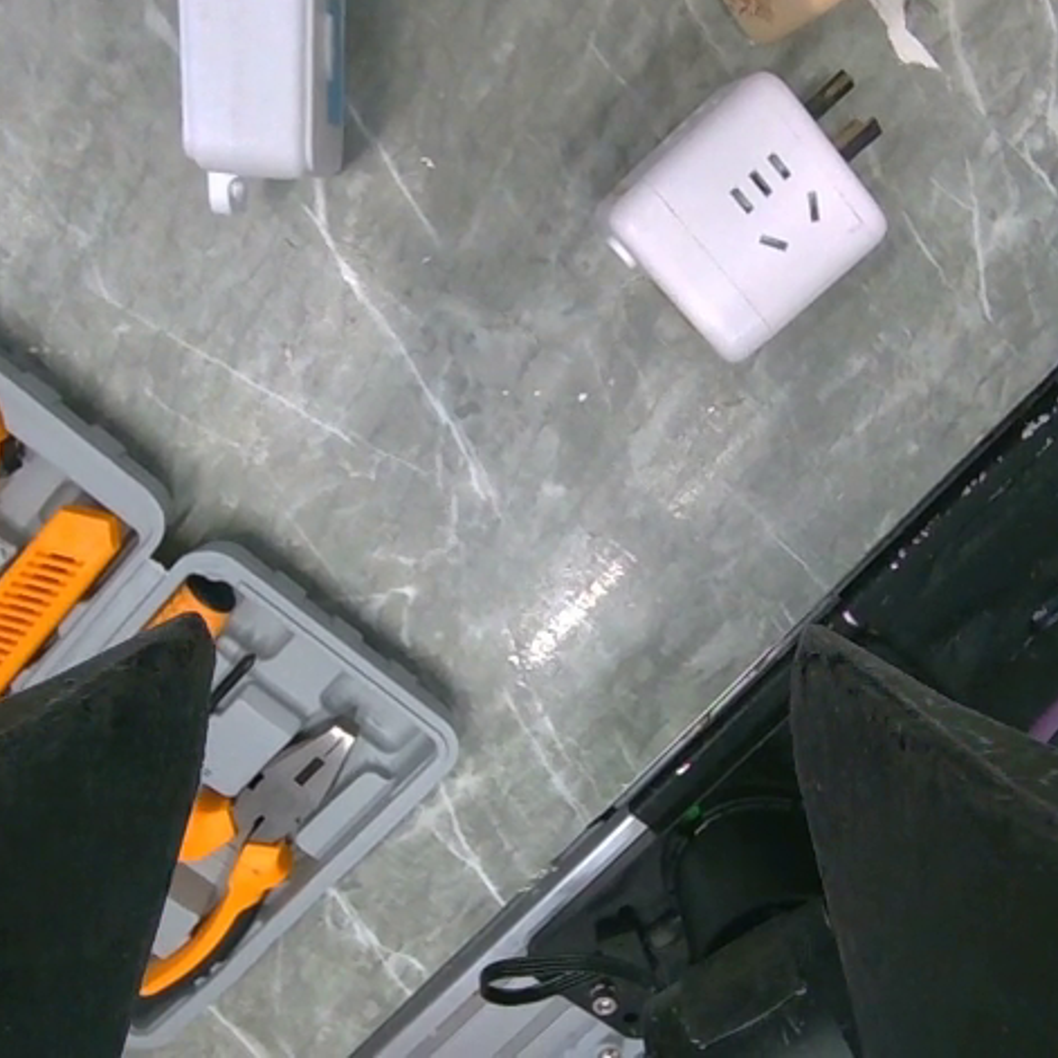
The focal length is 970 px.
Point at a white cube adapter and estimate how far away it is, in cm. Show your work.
Pixel: (744, 216)
Endpoints: (690, 117), (835, 282)
Size in the image = sqrt((835 - 690)^2 + (282 - 117)^2) = 220 px
Actual size: about 5.9 cm
Depth = focal length * actual size / size in the image = 970 * 5.9 / 220 = 26.0 cm
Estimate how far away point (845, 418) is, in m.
0.337
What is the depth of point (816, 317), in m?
0.325
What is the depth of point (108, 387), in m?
0.324
